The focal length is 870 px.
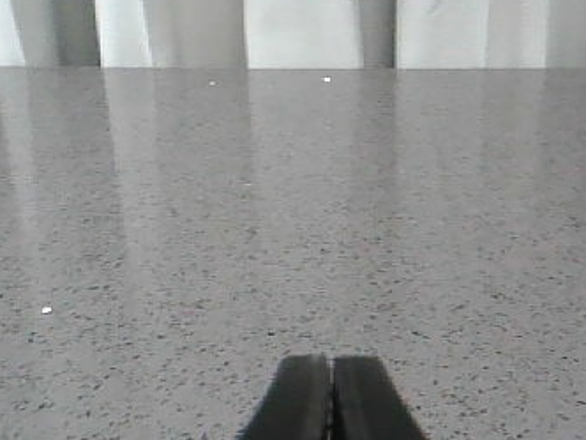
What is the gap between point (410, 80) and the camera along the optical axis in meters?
0.699

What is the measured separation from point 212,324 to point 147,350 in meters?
0.030

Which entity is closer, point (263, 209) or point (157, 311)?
point (157, 311)

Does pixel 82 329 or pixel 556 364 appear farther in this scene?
pixel 82 329

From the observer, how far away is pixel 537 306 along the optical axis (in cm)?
36.5

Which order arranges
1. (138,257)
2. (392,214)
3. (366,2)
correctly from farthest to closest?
(366,2)
(392,214)
(138,257)

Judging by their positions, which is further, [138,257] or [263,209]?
[263,209]

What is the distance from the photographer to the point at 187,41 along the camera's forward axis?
0.794 metres

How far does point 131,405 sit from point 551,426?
14.8 centimetres

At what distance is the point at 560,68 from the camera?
711mm

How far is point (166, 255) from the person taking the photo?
1.411 ft

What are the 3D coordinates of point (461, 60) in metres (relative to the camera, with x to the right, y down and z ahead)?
(0.143, -0.134, 0.729)

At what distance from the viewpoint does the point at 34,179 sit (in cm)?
53.4

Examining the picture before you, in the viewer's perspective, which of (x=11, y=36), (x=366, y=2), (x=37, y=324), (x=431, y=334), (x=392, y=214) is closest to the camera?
(x=431, y=334)

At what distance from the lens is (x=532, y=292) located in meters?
0.376

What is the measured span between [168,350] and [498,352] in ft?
0.427

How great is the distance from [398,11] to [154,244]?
38.2 cm

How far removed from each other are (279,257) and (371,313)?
0.070 m

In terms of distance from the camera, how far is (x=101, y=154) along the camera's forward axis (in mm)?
569

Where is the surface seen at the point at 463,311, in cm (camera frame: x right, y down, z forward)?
(7.2, 3.9, 36.6)

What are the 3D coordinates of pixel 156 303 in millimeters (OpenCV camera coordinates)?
(-60, 36, 386)

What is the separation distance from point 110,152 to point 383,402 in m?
0.494

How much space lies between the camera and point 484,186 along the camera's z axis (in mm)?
490
